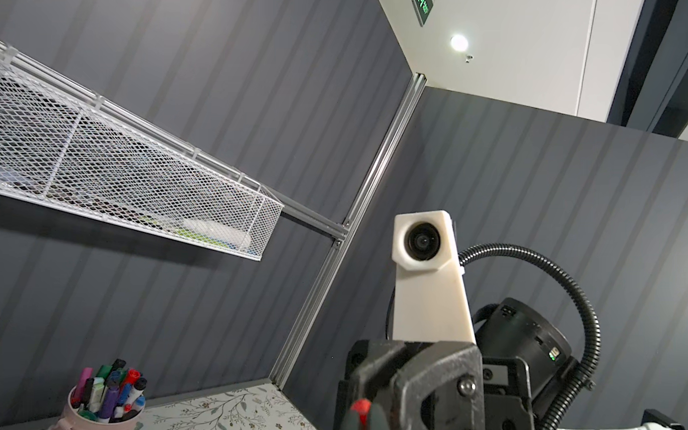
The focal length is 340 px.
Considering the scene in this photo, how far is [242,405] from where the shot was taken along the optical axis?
0.80 meters

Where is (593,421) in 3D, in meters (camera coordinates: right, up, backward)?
(0.503, -0.390, -0.639)

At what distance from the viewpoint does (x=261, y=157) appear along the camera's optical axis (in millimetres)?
699

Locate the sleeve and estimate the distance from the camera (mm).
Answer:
(360, 407), 90 mm

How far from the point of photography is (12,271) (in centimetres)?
46.9

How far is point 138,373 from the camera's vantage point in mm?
502

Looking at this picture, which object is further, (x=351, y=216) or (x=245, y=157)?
(x=351, y=216)

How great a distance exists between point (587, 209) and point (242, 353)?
2.903 ft

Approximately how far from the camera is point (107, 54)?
0.47 m

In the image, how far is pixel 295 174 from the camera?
786mm

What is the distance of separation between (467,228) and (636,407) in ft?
1.54

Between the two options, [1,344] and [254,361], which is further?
[254,361]

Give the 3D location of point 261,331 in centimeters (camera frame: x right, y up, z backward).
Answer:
(-21.9, -29.4, -89.7)

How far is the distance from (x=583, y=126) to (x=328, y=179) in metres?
0.61

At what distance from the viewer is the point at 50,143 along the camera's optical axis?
1.234 feet

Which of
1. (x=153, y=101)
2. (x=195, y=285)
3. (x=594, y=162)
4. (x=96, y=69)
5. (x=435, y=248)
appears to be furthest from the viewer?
(x=594, y=162)

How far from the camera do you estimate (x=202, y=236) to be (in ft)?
1.69

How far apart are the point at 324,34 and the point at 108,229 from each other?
0.52 m
